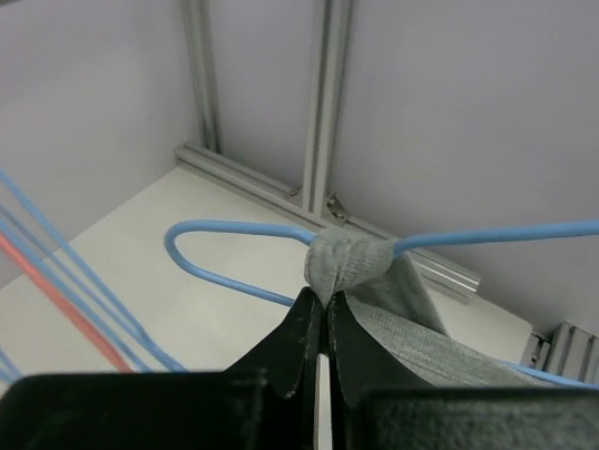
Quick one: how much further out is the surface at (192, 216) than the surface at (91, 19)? by 18.9 centimetres
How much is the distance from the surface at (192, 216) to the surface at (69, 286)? I'd say 22.7 centimetres.
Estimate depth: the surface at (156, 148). It's roughly 81.5 centimetres from the lens.
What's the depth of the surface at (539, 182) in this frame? The depth is 53.3 centimetres.
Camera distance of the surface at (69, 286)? Approximately 66.5 centimetres.
